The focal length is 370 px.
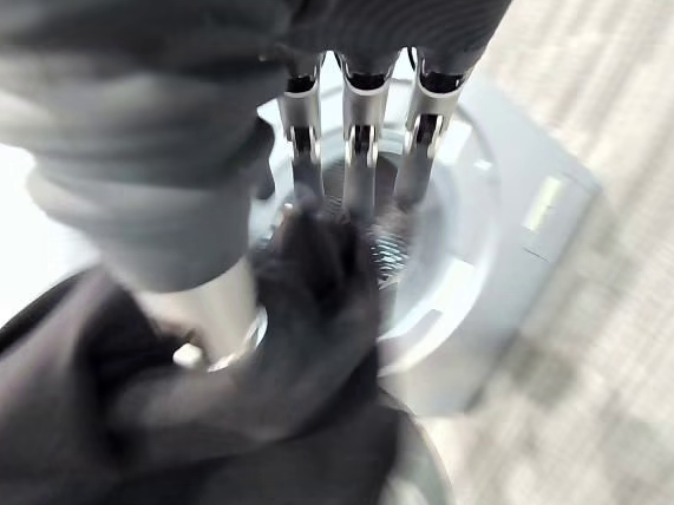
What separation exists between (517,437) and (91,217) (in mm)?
819

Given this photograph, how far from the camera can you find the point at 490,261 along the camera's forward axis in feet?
2.13

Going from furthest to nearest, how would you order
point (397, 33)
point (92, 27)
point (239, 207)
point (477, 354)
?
point (477, 354)
point (239, 207)
point (397, 33)
point (92, 27)

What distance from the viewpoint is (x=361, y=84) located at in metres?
0.12

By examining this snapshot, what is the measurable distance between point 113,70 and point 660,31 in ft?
3.27

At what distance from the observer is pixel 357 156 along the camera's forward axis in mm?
163

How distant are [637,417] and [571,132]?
55.1 centimetres

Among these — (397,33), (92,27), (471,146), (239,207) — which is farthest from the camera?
(471,146)

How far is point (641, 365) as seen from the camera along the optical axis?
0.59m

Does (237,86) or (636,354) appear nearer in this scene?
(237,86)

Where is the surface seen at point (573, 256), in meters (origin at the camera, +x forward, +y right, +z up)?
(0.722, 0.451, -0.008)

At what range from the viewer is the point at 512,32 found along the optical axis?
997 millimetres

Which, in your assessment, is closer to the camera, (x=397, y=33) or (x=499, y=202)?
(x=397, y=33)

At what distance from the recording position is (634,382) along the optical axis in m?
0.59

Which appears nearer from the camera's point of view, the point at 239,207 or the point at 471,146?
the point at 239,207

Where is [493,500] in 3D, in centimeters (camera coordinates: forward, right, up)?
(70.4, 30.2, -47.9)

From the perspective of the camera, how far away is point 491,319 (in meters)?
0.71

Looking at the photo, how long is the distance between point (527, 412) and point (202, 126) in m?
0.81

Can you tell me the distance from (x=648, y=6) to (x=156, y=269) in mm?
1033

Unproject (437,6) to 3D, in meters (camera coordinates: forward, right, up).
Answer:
(0.068, 0.018, 0.043)

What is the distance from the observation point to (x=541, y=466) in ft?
2.16

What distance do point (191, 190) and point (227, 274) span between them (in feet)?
0.16

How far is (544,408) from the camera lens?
0.68m
